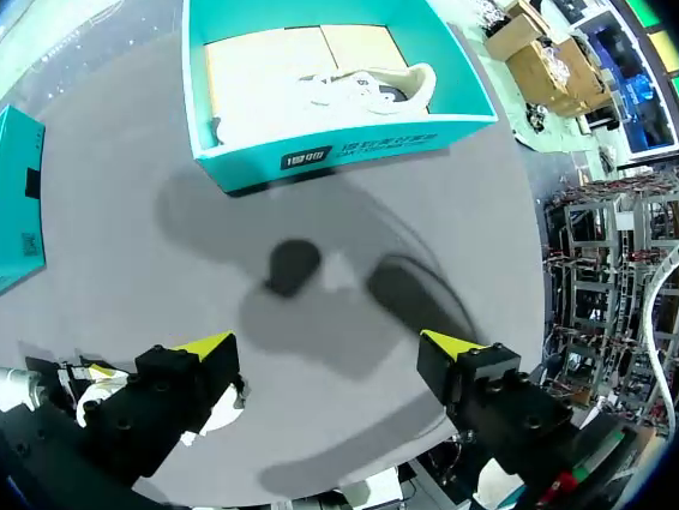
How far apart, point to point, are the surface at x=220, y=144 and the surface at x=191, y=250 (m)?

0.146 m

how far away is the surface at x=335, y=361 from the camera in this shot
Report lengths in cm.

36.0 cm

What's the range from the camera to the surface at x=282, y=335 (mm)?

339 mm

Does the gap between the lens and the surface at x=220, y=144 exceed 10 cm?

yep

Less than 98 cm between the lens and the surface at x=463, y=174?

yep

